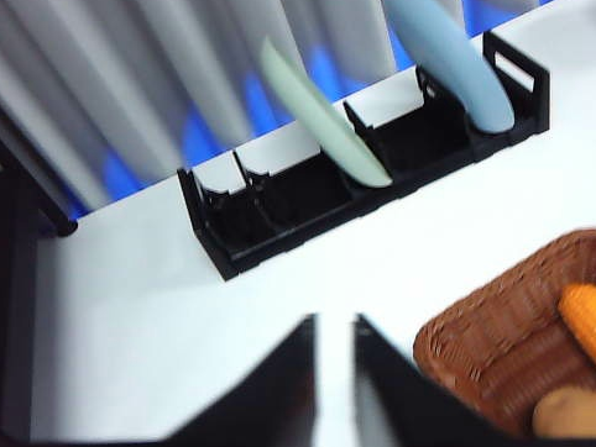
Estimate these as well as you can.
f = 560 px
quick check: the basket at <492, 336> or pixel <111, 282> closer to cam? The basket at <492, 336>
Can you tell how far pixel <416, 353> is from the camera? About 0.424m
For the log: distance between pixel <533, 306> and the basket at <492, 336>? About 0.042m
